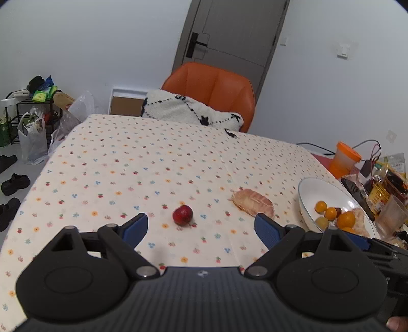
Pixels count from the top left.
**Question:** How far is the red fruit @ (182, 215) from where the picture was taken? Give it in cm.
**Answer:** 22.0

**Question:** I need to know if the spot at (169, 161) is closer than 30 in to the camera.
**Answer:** Yep

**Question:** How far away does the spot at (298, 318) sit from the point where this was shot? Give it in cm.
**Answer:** 3.5

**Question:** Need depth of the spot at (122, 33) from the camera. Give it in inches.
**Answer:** 45.8

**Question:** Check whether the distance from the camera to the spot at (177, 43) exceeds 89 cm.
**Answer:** Yep

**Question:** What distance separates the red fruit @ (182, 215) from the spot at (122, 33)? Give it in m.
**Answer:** 1.644

